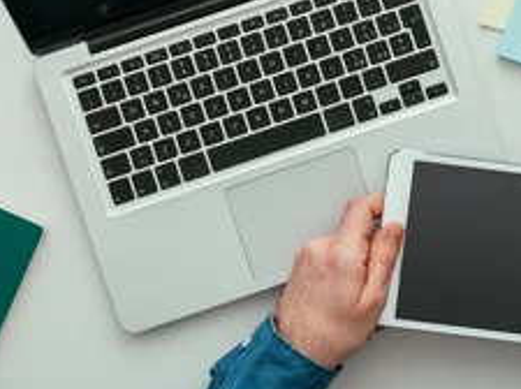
[request] the depth at the laptop keyboard? Reply in plain English.
[reply] Maybe 4.1 ft.
[request] Depth estimate for the laptop, please. Reply in plain English.
[reply] 4.1 ft or so.
[request] Distance of the tablet from the lens? Reply in plain English.
[reply] The tablet sits about 4.0 ft away.
[request] Check whether the distance from the camera to pixel [436, 52] exceeds 2 ft. True or false?
[reply] true
[request] How far back from the lens is pixel [244, 100]? Reply in plain English.
[reply] Approximately 4.1 ft.
